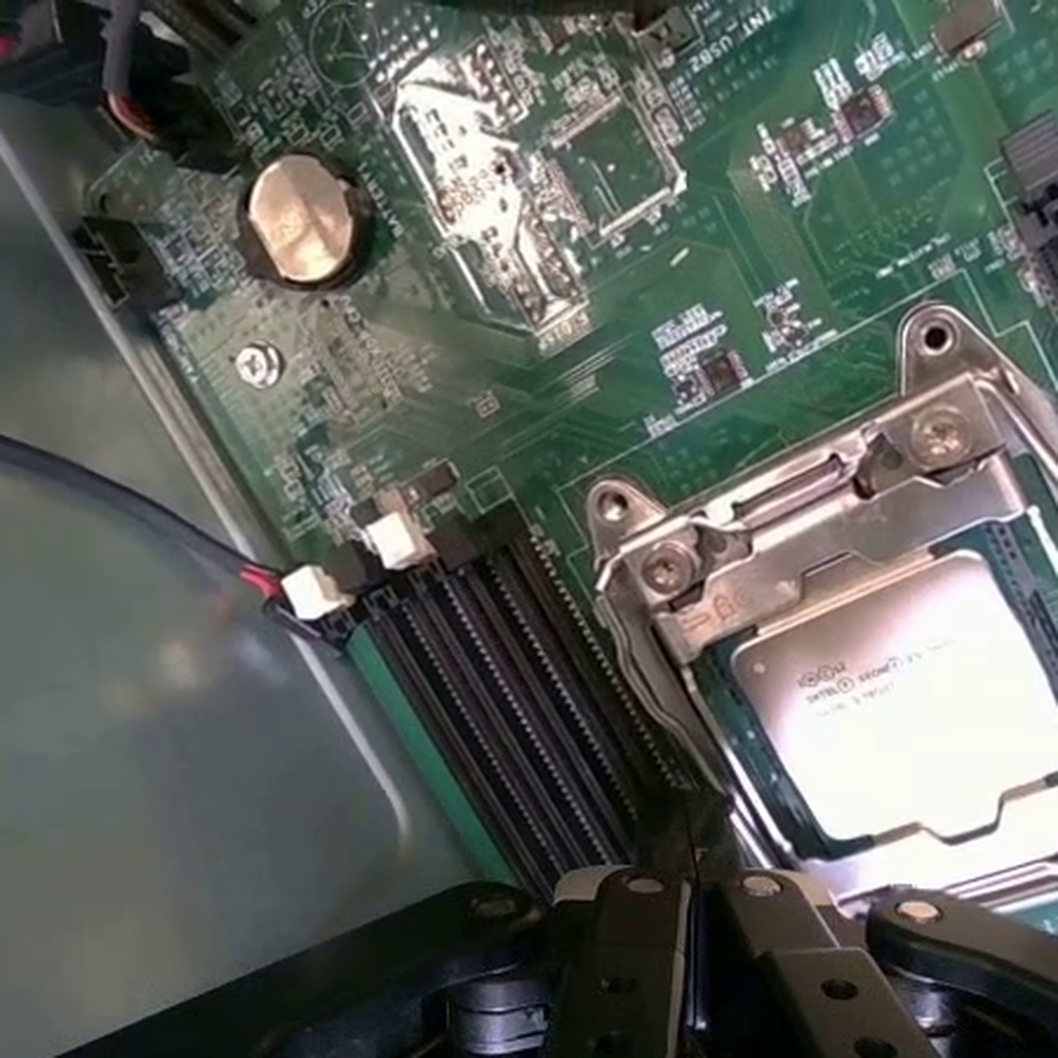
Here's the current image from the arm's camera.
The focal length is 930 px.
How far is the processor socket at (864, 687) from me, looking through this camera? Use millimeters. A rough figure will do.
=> 146 millimeters
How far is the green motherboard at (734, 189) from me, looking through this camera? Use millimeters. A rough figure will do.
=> 138 millimeters
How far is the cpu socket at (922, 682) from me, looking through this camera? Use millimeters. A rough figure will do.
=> 143 millimeters
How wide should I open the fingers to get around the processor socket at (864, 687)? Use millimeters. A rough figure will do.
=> 43 millimeters
